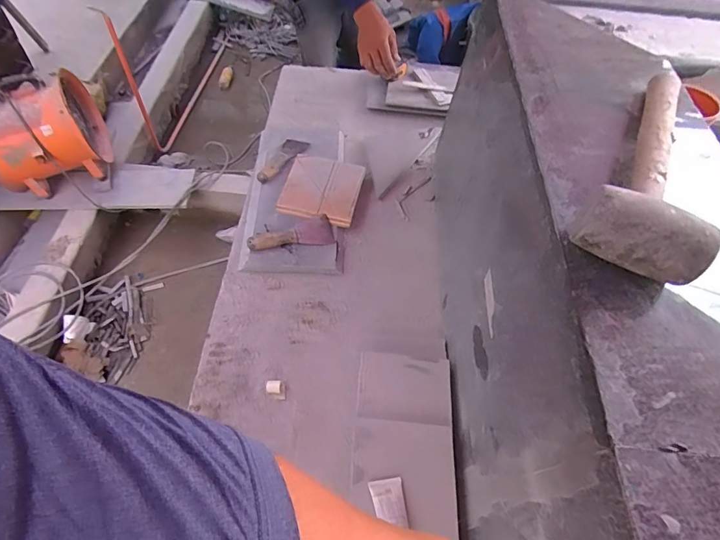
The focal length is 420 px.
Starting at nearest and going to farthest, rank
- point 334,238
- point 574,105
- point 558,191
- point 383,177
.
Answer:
point 558,191, point 574,105, point 334,238, point 383,177

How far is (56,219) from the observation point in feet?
5.75

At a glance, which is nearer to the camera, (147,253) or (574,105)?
(574,105)

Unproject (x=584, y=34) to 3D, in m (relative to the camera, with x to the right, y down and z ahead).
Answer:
(0.337, -0.357, 0.676)

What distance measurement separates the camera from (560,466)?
0.39m

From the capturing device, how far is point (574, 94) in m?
0.57

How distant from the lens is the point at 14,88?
1396 mm

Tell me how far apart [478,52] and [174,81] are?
2047 mm

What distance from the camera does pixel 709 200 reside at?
47.5 cm

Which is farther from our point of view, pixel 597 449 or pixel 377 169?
pixel 377 169

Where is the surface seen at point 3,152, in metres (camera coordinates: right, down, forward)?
(-1.345, -0.444, 1.473)

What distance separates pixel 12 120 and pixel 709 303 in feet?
6.44

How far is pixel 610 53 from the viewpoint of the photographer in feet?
2.09

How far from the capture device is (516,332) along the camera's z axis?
50.6 cm

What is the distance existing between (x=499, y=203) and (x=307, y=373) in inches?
17.03

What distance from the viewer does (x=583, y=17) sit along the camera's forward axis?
74.1 centimetres

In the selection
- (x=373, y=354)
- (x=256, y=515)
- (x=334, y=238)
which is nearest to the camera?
(x=256, y=515)

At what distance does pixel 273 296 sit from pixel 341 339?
16.8 centimetres

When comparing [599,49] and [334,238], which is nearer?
[599,49]

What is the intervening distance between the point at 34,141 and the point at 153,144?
75.3 cm

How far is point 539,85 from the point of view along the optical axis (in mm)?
573

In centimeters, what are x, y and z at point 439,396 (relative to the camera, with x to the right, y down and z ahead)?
(12.2, 19.8, 67.7)

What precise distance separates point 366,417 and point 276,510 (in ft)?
1.71
